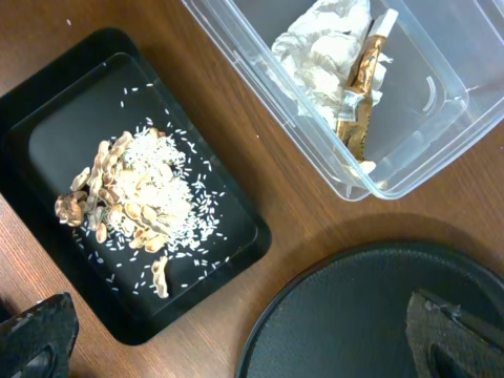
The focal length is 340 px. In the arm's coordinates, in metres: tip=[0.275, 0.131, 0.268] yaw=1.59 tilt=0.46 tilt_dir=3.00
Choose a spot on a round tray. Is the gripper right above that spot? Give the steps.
Round tray: pixel (329, 330)
Where the gripper would land: (222, 218)
Gap right in the picture ~ 0.122 m
Gap up in the picture ~ -0.127 m
Picture right, in the arm's axes = (cos(yaw), sin(yaw)) = (cos(1.59), sin(1.59)) = (-0.019, 1.000)
Picture up, in the arm's axes = (-sin(yaw), cos(yaw)) = (-1.000, -0.019)
Move = gap right * picture right + gap up * picture up = 0.122 * (-0.019, 1.000) + (-0.127) * (-1.000, -0.019) = (0.125, 0.124) m
New position = tip + move = (0.275, 0.131) + (0.125, 0.124) = (0.400, 0.255) m
Distance to move = sqrt(0.125**2 + 0.124**2) = 0.176 m
Lined up (within 0.02 m)? 0.176 >= 0.02, so no
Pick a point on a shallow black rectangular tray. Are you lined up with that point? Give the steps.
Shallow black rectangular tray: pixel (35, 135)
Where the gripper would land: (222, 218)
Gap right in the picture ~ -0.198 m
Gap up in the picture ~ 0.086 m
Picture right, in the arm's axes = (cos(yaw), sin(yaw)) = (cos(1.59), sin(1.59)) = (-0.019, 1.000)
Picture up, in the arm's axes = (-sin(yaw), cos(yaw)) = (-1.000, -0.019)
Move = gap right * picture right + gap up * picture up = -0.198 * (-0.019, 1.000) + 0.086 * (-1.000, -0.019) = (-0.082, -0.200) m
New position = tip + move = (0.275, 0.131) + (-0.082, -0.200) = (0.193, -0.069) m
Distance to move = sqrt((-0.082)**2 + (-0.200)**2) = 0.216 m
Lined up (within 0.02 m)? 0.216 >= 0.02, so no
